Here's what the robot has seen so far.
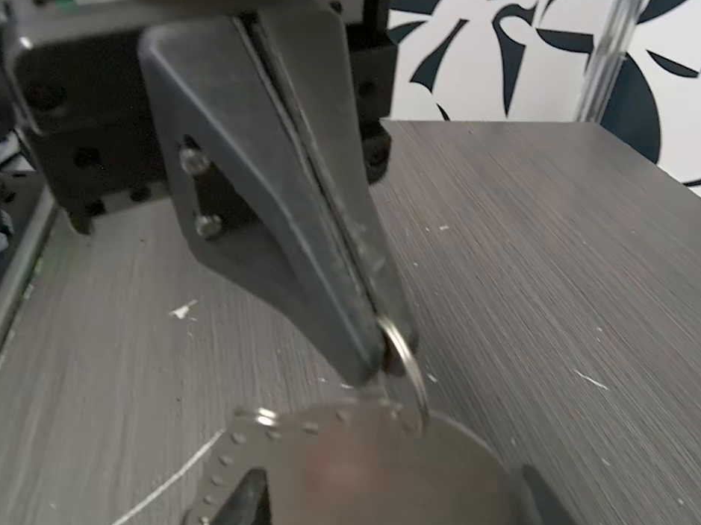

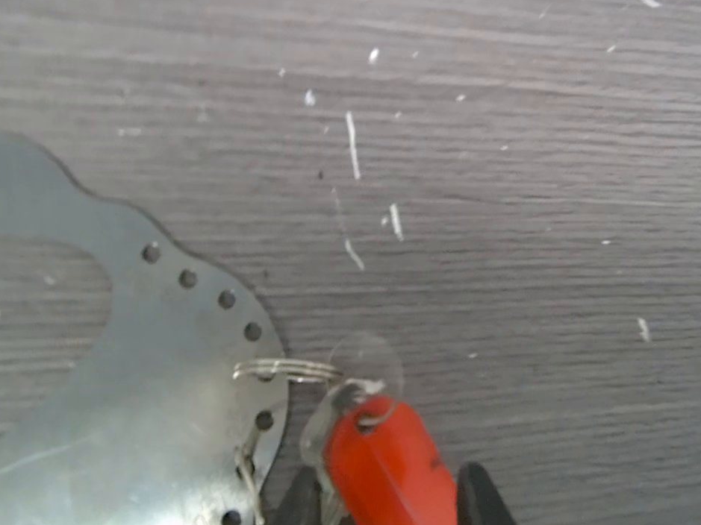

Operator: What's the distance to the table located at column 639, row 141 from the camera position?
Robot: 13.8 centimetres.
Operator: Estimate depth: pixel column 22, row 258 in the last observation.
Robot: 11.6 centimetres.
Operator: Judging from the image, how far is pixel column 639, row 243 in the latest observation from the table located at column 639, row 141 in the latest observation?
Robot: 2.9 centimetres.
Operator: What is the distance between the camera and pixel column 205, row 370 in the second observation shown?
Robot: 11.8 centimetres.
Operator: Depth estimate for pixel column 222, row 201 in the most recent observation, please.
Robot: 12.2 centimetres.
